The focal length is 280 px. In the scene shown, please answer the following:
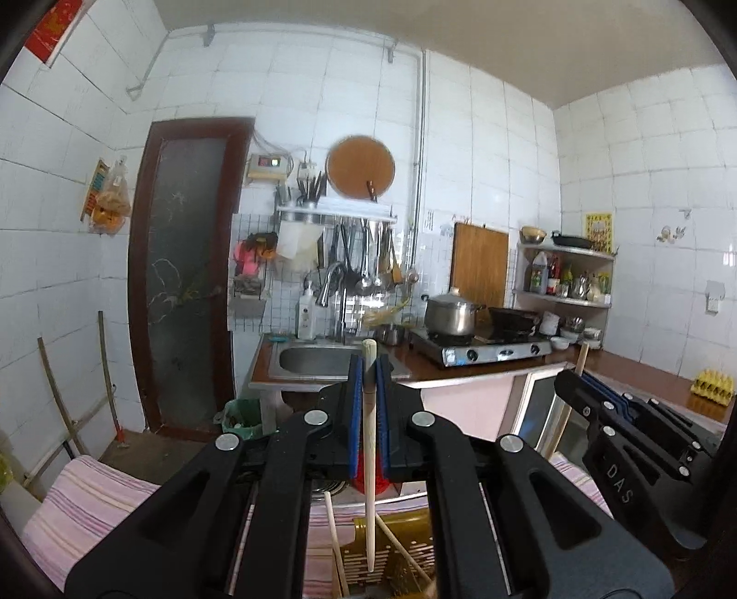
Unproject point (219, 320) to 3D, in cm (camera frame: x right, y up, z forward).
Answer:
(-76.8, -13.5, 132.3)

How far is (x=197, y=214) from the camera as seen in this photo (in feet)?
4.01

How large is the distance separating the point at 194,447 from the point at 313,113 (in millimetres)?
2015

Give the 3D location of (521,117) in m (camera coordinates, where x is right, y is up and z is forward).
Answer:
(1.187, 1.363, 1.658)

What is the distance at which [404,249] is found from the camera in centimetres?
149.6

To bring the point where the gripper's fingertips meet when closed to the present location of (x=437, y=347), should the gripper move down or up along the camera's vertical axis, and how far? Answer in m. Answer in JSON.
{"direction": "down", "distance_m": 0.184}

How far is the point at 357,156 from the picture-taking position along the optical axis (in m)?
1.37

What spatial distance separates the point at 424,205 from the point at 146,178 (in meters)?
1.58

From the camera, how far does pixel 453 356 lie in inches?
42.97

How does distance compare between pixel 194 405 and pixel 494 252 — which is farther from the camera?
pixel 494 252

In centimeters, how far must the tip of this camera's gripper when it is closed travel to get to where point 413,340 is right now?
125.9

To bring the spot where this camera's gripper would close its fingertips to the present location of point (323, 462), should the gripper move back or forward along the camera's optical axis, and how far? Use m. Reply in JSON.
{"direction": "back", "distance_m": 0.068}

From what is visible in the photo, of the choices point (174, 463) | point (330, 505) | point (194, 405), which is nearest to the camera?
point (330, 505)

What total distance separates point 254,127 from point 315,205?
22.21 inches

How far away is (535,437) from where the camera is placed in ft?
4.20

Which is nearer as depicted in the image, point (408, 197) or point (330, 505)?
point (330, 505)

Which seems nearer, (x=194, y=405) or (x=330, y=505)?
(x=330, y=505)

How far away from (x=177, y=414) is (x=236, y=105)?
1797mm

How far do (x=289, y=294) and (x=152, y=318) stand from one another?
0.81 metres

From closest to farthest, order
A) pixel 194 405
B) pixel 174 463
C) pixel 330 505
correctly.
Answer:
pixel 330 505 < pixel 174 463 < pixel 194 405

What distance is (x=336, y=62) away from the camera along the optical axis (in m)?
1.27

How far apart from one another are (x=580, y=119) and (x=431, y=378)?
2.33 metres

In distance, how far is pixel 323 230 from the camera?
4.361ft

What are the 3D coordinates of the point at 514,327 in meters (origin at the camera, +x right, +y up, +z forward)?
(0.740, -0.170, 1.305)

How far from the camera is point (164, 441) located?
1222 mm

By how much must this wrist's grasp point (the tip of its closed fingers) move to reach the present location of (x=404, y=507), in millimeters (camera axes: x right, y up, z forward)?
(62, -329, 250)

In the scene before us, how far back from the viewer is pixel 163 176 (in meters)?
1.13
